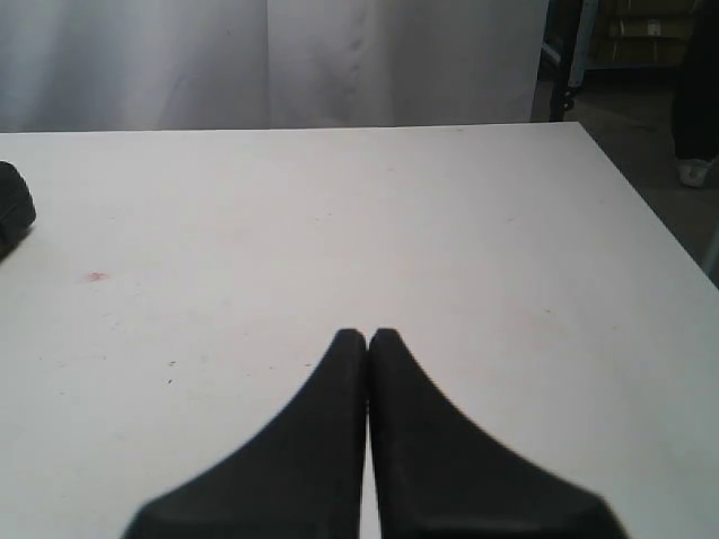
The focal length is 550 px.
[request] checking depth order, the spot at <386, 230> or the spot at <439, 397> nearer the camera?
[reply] spot at <439, 397>
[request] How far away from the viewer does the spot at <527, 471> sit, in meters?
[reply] 0.066
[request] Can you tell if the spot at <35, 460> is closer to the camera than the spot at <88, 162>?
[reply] Yes
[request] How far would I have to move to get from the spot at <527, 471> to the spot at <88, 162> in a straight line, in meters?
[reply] 0.629
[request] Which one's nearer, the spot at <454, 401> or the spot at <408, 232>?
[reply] spot at <454, 401>
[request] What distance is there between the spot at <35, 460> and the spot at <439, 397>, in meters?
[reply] 0.302
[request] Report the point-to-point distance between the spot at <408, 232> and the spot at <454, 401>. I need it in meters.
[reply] 0.184
